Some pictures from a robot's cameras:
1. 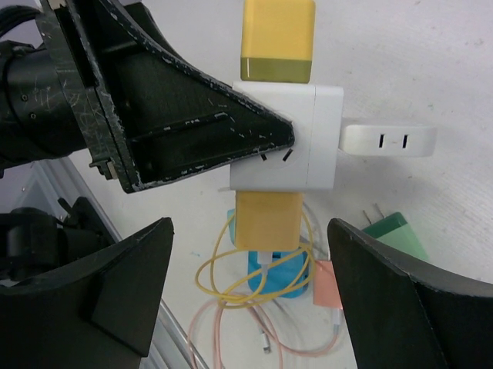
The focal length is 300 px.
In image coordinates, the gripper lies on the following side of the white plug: left.
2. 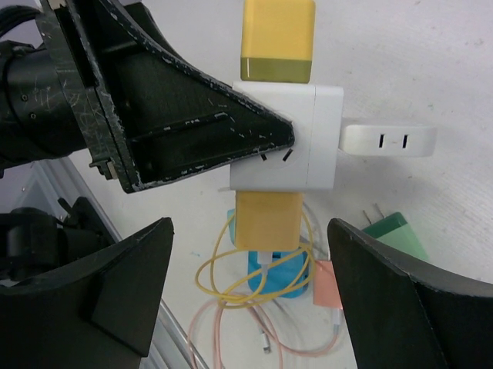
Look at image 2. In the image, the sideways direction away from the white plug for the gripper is left.
